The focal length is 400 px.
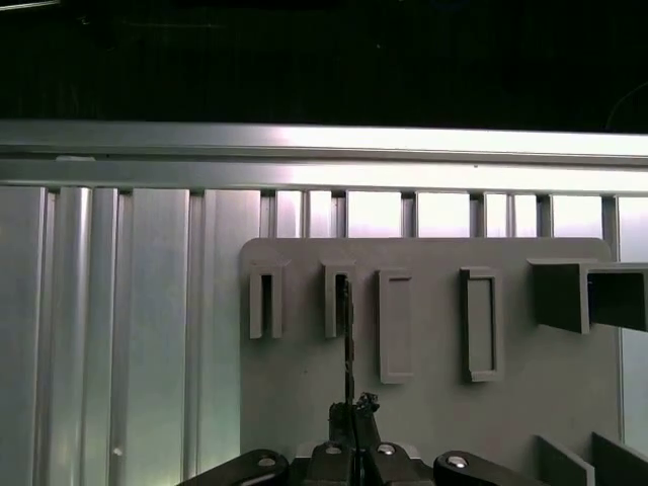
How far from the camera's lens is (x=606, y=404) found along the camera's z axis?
0.22 metres

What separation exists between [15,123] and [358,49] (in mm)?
940

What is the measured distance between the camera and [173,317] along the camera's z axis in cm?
21.8

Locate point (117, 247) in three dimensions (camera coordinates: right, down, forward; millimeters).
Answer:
(-112, -1, 219)

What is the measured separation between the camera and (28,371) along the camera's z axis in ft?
0.70

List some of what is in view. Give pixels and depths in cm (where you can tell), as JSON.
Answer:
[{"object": "tray floor", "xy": [436, 424], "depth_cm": 21.6}, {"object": "stick", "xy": [348, 333]}, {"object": "slotted block", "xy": [330, 303], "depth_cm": 20.9}]

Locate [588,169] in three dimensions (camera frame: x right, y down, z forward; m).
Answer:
(0.156, -0.046, 0.233)

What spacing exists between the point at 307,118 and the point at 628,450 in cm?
91.2

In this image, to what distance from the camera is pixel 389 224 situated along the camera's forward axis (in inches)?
8.86

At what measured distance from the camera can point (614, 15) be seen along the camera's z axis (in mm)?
1037

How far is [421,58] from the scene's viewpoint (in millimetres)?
1014

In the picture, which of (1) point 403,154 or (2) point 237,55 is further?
(2) point 237,55

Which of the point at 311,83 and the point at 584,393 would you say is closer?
the point at 584,393

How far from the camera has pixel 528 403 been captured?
0.716 feet

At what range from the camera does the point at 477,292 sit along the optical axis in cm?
21.0

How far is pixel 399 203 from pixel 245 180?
87 mm

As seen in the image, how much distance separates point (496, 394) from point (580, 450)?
0.06 meters

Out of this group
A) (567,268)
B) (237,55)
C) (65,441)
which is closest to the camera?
(567,268)
